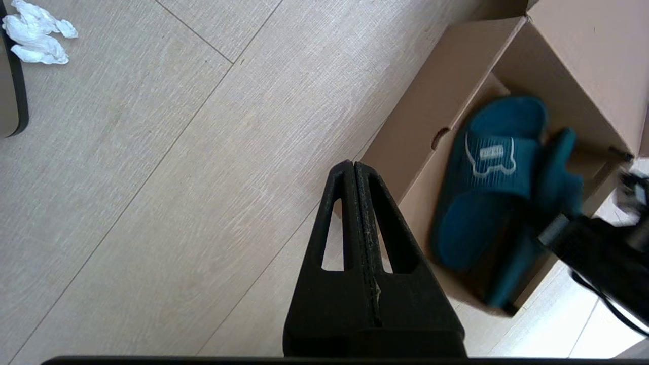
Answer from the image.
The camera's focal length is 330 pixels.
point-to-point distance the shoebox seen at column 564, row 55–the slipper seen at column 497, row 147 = 0.138 m.
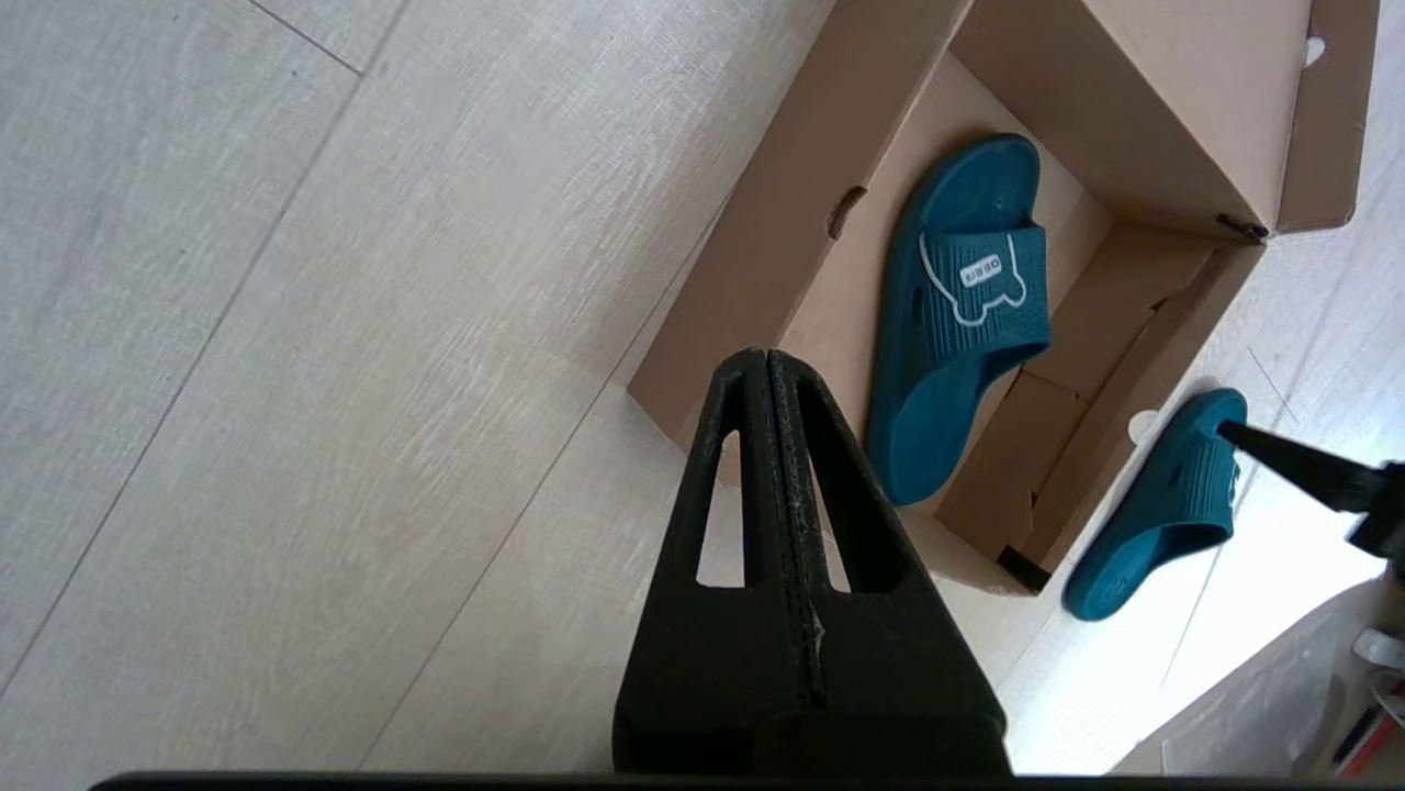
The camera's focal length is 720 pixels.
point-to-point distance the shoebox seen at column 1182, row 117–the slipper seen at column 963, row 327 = 0.180 m.
